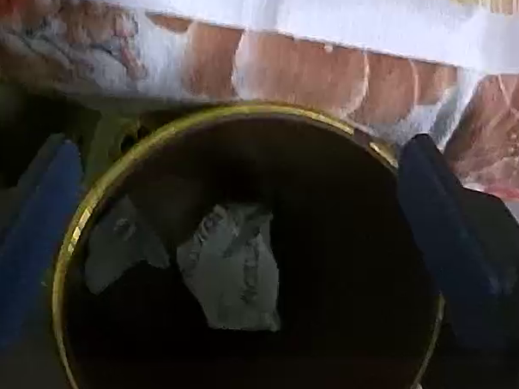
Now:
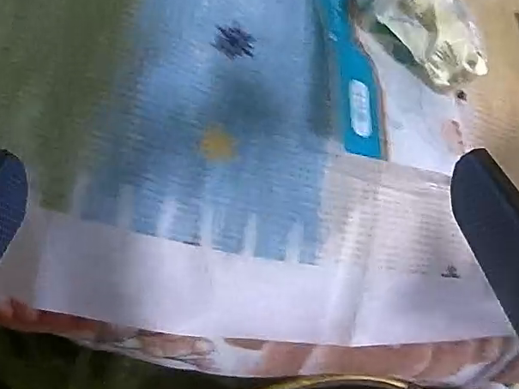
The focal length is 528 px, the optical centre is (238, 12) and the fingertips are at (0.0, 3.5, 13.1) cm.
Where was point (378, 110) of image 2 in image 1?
out of view
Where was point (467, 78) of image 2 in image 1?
out of view
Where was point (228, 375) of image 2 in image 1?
[158, 89]
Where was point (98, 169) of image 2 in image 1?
out of view
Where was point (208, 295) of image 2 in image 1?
out of view
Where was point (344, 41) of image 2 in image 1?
out of view
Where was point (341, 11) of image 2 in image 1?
out of view
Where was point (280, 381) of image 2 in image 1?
[215, 108]
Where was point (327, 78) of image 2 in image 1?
out of view
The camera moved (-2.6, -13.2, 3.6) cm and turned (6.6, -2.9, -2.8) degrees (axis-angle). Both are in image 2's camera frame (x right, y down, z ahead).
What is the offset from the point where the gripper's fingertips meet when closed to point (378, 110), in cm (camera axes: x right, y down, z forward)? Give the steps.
In image 1: out of view, so can't triangulate
Estimated depth ≈ 25.9 cm
Right of the camera ≈ 7.1 cm
Down from the camera ≈ 5.0 cm
Offset = (right, down, depth) − fingertips = (7.1, 5.0, 25.9) − (0.0, 3.5, 13.1) = (7.1, 1.5, 12.8) cm
If I closed now, would that point be between the fingertips? no
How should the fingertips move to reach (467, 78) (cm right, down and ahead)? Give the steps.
In image 1: out of view, so can't triangulate
Estimated depth ≈ 29.6 cm
Right of the camera ≈ 13.8 cm
Down from the camera ≈ 4.0 cm
Offset = (right, down, depth) − fingertips = (13.8, 4.0, 29.6) − (0.0, 3.5, 13.1) = (13.8, 0.5, 16.5) cm
If I closed now, would that point be between the fingertips? no
